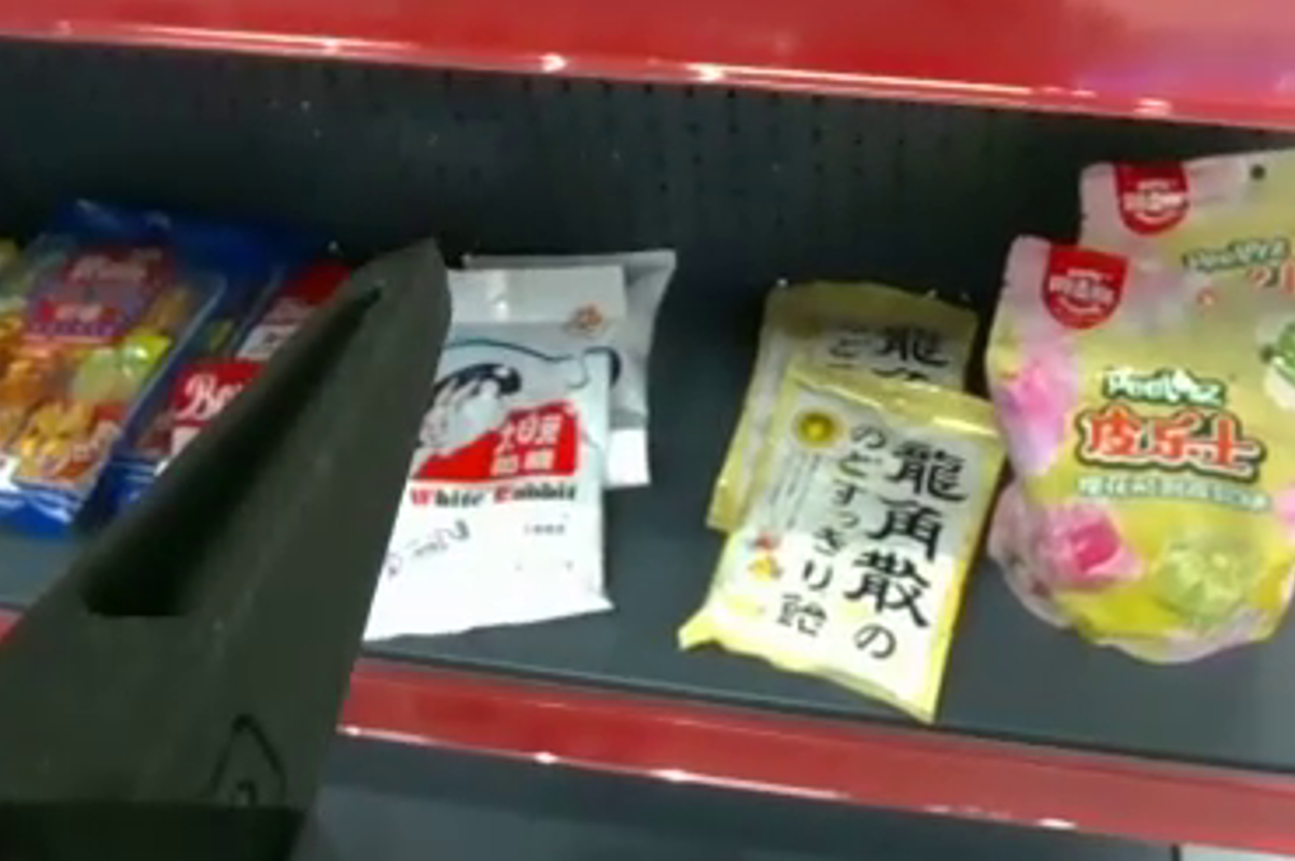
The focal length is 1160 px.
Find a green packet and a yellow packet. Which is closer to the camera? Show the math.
Green packet: at (1198, 407), depth ~ 50.0 cm
Yellow packet: at (852, 516), depth ~ 61.2 cm
Compare the depths: 50.0 < 61.2
Closer: green packet
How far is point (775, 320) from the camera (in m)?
0.725
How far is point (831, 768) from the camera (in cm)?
57.3
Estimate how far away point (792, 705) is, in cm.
56.4
